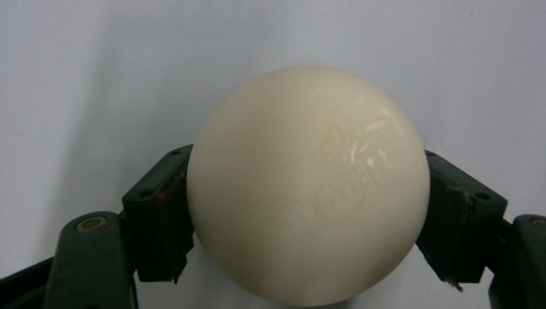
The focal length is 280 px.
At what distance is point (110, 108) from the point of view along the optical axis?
110 mm

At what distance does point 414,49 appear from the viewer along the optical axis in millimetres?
106

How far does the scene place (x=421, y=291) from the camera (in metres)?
0.109

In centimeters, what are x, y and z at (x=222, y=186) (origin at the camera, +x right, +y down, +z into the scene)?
(-1.3, 0.8, 6.9)

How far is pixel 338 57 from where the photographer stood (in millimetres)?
107

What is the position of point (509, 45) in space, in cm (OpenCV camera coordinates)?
(9.0, -4.1, 10.5)

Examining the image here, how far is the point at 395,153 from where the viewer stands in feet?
0.221

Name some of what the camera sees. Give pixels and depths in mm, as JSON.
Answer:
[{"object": "soap", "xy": [307, 187], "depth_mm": 65}]

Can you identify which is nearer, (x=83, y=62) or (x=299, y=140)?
(x=299, y=140)

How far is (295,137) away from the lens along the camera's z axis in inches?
2.55

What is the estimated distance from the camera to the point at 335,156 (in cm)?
6.5

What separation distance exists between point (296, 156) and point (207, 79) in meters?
0.061

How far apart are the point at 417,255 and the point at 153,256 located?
0.095 meters

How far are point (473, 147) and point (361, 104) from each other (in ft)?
0.227

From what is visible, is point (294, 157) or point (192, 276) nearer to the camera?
point (294, 157)

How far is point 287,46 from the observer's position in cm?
10.8

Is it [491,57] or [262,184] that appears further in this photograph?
[491,57]

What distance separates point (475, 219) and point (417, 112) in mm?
52
